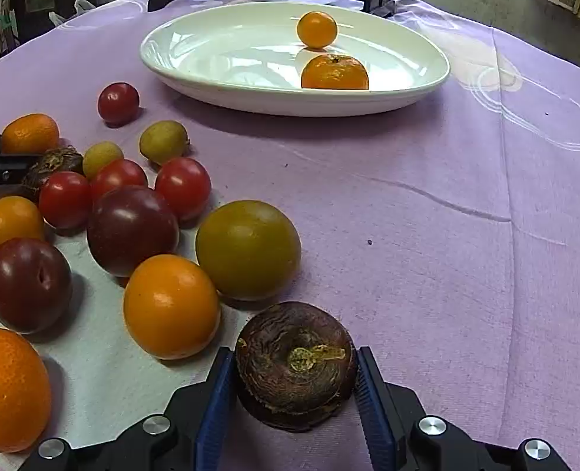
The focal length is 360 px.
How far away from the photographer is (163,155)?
18.5cm

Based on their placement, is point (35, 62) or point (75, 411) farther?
point (35, 62)

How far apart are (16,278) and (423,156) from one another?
224 mm

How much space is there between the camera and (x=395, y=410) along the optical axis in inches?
3.13

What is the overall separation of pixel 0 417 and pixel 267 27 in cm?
39.1

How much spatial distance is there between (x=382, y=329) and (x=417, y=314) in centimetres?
1.8

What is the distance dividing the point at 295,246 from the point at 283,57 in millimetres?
230

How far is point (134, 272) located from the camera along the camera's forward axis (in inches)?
4.73

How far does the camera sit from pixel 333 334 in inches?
4.32

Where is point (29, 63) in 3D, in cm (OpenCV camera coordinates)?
(-32.7, -22.5, 33.3)

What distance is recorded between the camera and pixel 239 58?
29.1cm

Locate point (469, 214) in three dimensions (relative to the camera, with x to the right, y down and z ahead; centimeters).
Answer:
(9.8, -1.3, 18.2)

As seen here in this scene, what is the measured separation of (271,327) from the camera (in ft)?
0.36

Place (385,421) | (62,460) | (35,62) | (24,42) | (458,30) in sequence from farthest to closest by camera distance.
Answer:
(24,42) → (458,30) → (35,62) → (385,421) → (62,460)

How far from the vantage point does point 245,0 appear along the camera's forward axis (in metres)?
0.45

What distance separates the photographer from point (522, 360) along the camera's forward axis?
0.410 ft

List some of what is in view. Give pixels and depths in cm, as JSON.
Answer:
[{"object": "white oval plate", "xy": [188, 59], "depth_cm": 28.8}, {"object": "dark brown wrinkled fruit", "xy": [294, 370], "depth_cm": 10.1}]

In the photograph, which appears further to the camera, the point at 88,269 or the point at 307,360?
the point at 88,269
